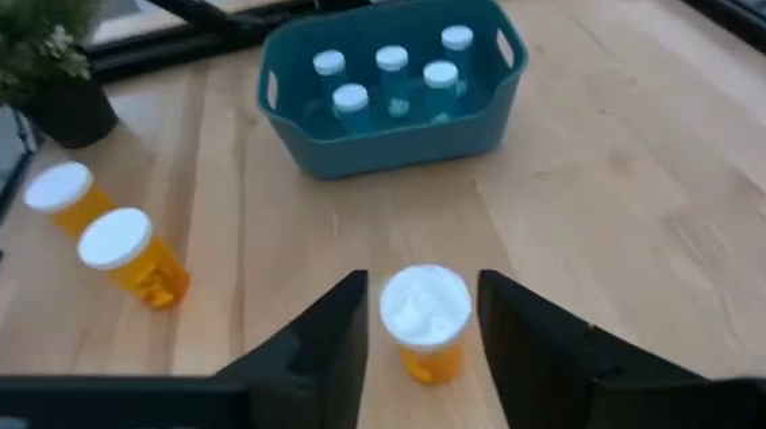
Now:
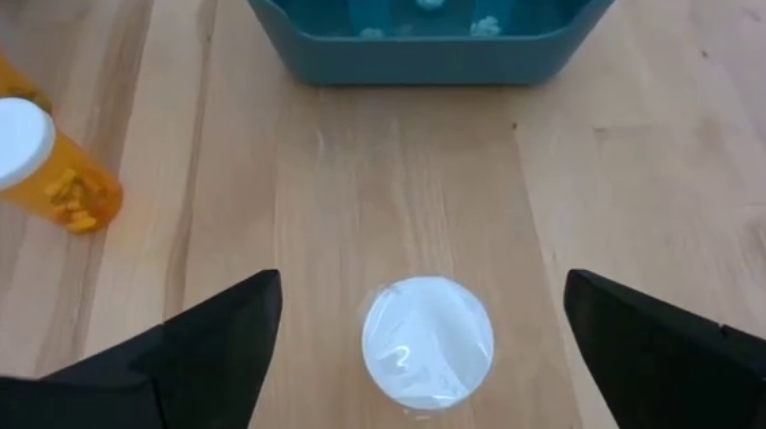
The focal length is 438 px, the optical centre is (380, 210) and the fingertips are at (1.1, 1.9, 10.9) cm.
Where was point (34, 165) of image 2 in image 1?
[139, 249]
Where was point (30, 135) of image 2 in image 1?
[137, 229]
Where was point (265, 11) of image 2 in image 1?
[285, 129]
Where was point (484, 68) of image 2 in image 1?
[443, 144]
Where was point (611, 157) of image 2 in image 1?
[551, 190]
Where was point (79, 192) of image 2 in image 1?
[159, 278]
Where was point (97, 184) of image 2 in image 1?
[172, 271]
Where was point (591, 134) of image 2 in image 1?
[533, 177]
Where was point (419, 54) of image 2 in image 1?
[395, 142]
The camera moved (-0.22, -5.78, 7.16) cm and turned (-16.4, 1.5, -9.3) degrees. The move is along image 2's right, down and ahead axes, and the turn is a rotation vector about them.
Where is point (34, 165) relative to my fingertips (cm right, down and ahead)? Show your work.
Same point in image 1: (139, 249)
Lens distortion: small
With the camera's turn undone = (139, 249) rotated by (16.4, -1.5, 9.3) degrees = (124, 80)
Disparity in x = 124 - 34 = 90 px
Pixels from centre = 124 - 380 = -256 px
Depth = (focal length × move right - pixels from centre × move ahead) / disparity = (438 × (-0.22) - (-256) × 7.16) / 90 = (-96.36 - (-1832.96)) / 90 = 1736.6 / 90 = 19.3 cm
Right of the camera ≈ -15.5 cm
Down from the camera ≈ -2.0 cm
From the fingertips = (right, down, depth) - fingertips = (-15.5, -2.0, 19.3) - (1.1, 1.9, 10.9) = (-16.6, -3.9, 8.4) cm
If I closed now, would that point be between the fingertips? no
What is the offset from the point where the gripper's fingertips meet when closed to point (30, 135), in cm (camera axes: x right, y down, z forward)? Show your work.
Same point in image 1: (137, 229)
Lens distortion: small
With the camera's turn undone = (137, 229) rotated by (16.4, -1.5, 9.3) degrees = (122, 58)
Disparity in x = 122 - 30 = 92 px
Pixels from centre = 122 - 380 = -258 px
Depth = (focal length × move right - pixels from centre × move ahead) / disparity = (438 × (-0.22) - (-258) × 7.16) / 92 = (-96.36 - (-1847.28)) / 92 = 1750.92 / 92 = 19.0 cm
Right of the camera ≈ -15.4 cm
Down from the camera ≈ -3.3 cm
From the fingertips = (right, down, depth) - fingertips = (-15.4, -3.3, 19.0) - (1.1, 1.9, 10.9) = (-16.5, -5.2, 8.1) cm
If I closed now, would that point be between the fingertips? no
